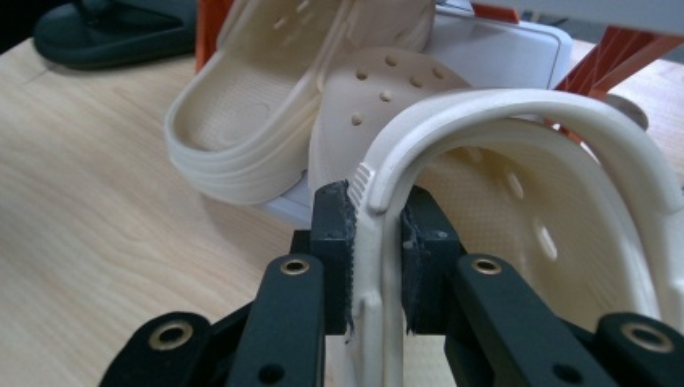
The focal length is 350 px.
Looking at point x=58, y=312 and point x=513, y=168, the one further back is point x=58, y=312.
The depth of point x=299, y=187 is 0.239 metres.
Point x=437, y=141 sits 0.092 metres from the camera.
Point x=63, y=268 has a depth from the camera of 0.229 metres.
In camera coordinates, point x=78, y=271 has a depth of 0.227 metres.
